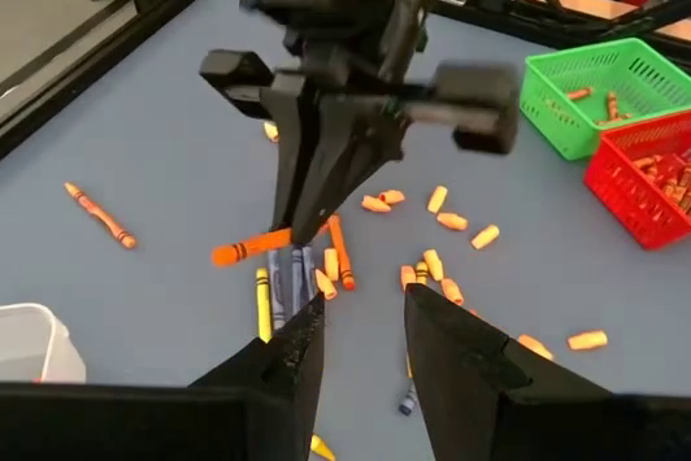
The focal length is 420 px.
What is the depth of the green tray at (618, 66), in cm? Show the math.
Actual span ≈ 15.4 cm
Edge pixels: (528, 119), (666, 61)
Span in the image = √((666 - 528)² + (119 - 61)²) = 150 px
Distance = focal length × actual span / span in the image = 420 × 15.4 / 150 = 43.1 cm
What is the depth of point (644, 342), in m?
0.322
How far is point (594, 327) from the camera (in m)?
0.327
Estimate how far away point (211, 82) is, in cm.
26.1
